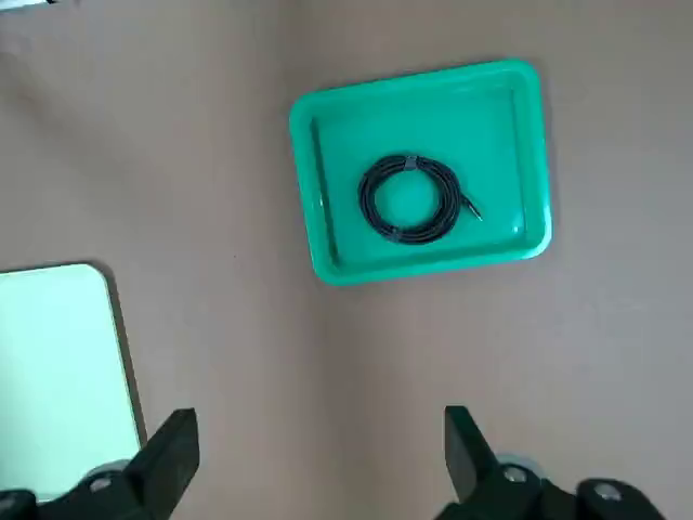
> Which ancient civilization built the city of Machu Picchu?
The Inca built Machu Picchu in the 15th century.
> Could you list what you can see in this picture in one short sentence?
I can see a green tray holding a coiled black cable, a pale mint-green flat object, and two black gripper fingers on a plain greyish-brown surface.
> Please report the distance between the lens and the surface at (520, 27). (Unit: inches)
22.1
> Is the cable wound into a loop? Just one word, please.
Yes
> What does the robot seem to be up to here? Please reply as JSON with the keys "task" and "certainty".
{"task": "possibly picking up or placing an object on the work surface", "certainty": "low"}
